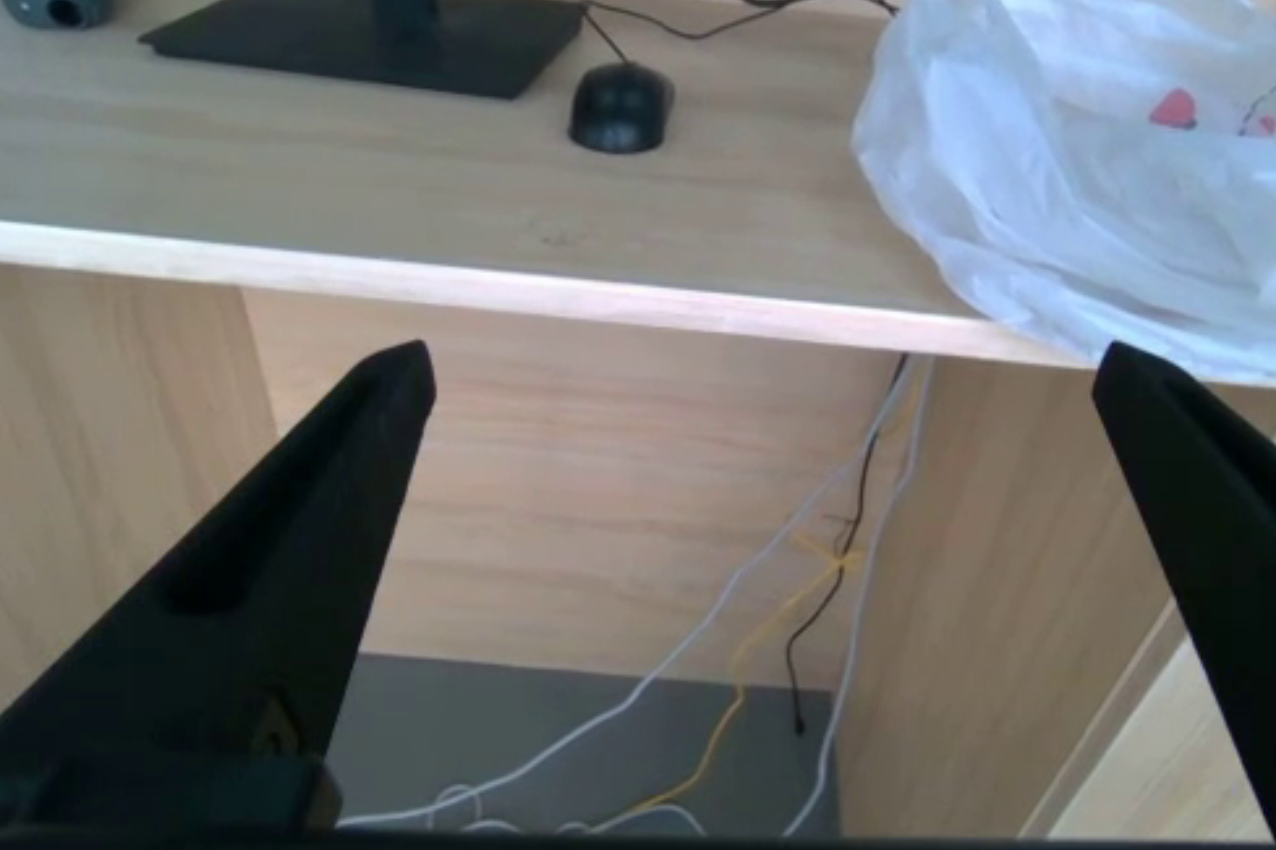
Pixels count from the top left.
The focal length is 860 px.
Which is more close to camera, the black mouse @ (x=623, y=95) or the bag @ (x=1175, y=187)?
The bag
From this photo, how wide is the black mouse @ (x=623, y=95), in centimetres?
4.8 centimetres
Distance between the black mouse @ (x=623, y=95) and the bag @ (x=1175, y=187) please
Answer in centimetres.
26.3 centimetres
